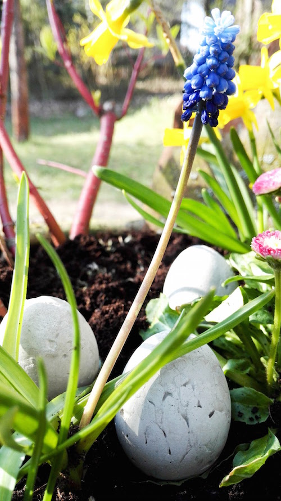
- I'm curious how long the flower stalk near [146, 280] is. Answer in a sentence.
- Judging from the image, the flower stalk near [146, 280] is about 139 mm long.
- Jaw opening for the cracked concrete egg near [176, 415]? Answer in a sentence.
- In reality, the cracked concrete egg near [176, 415] is 43 mm wide.
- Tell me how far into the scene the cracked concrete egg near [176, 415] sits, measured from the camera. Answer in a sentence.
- The range from the camera to the cracked concrete egg near [176, 415] is 262 mm.
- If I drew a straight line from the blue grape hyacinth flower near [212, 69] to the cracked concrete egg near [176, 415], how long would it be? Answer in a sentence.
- The straight-line distance between the blue grape hyacinth flower near [212, 69] and the cracked concrete egg near [176, 415] is 135 mm.
